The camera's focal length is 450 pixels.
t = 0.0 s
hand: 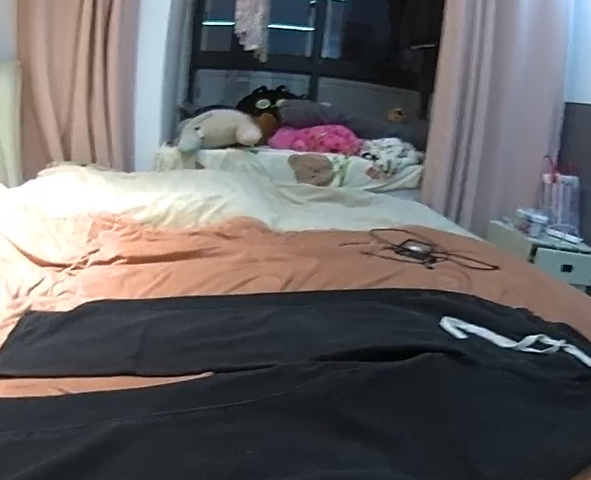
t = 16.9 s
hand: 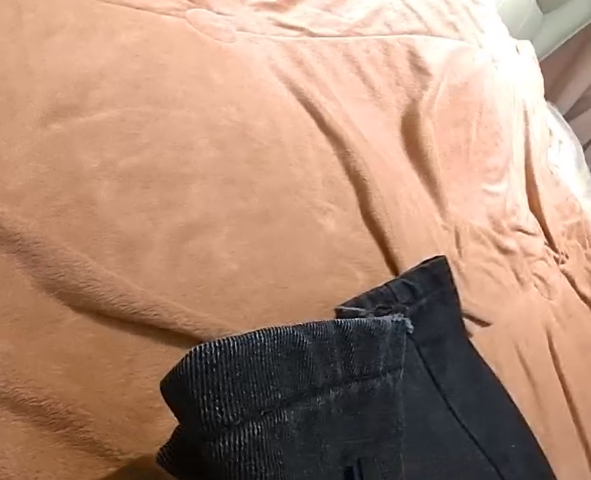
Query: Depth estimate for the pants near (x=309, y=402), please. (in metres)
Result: 0.09m.
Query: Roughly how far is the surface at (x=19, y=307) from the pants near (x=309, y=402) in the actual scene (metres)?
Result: 0.09m.
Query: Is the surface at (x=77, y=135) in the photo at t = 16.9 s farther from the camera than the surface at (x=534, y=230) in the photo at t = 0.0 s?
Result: No.
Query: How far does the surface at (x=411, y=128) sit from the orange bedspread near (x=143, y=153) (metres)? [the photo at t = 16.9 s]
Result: 0.30m.
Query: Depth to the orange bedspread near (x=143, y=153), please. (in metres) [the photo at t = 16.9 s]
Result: 0.20m.
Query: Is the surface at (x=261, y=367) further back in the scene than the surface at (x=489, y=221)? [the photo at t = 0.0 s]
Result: No.
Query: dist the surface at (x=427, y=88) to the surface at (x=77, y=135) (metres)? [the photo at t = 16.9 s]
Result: 0.36m.
